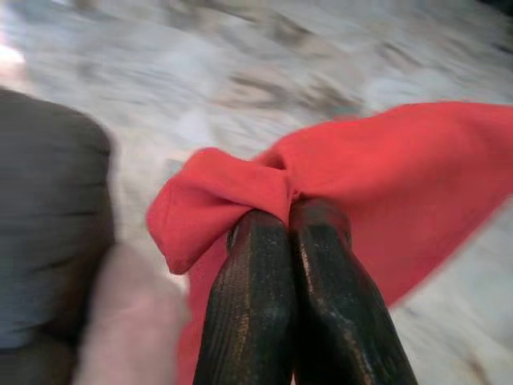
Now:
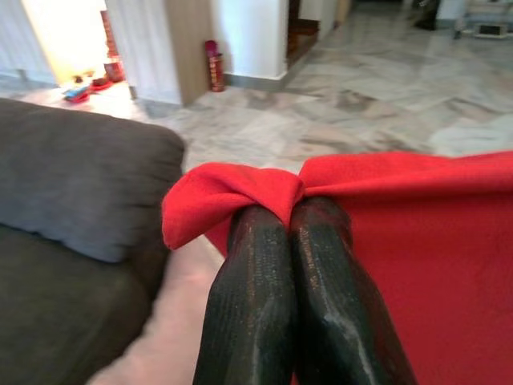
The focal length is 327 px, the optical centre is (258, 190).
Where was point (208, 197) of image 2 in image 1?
moved
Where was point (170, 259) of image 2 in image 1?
[97, 287]
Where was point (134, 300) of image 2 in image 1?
[55, 373]
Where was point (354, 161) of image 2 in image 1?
moved
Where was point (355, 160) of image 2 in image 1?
moved
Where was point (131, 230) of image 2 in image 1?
[45, 305]
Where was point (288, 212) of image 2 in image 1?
on the gripper
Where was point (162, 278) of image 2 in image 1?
[89, 316]
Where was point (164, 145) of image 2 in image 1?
[87, 158]
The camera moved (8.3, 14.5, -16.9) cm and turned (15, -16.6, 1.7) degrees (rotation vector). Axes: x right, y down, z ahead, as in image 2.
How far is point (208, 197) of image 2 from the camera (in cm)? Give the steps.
Match in image 1: it moved, so can't triangulate
Estimated depth ≈ 8.7 cm
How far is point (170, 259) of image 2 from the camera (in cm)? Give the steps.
Match in image 1: (97, 287)
Lens distortion: small
With the camera's turn undone = (97, 287) rotated by (-15, 16.6, -1.7) degrees = (196, 379)
Parallax in y = 379 - 259 = 120 px
Pixels from centre = 379 - 190 = 189 px
Depth = (focal length × move down - pixels from centre × move ahead) / parallax = (327 × 14.5 - 189 × (-16.9)) / 120 = (4741.5 - (-3194.1)) / 120 = 7935.6 / 120 = 66.1 cm
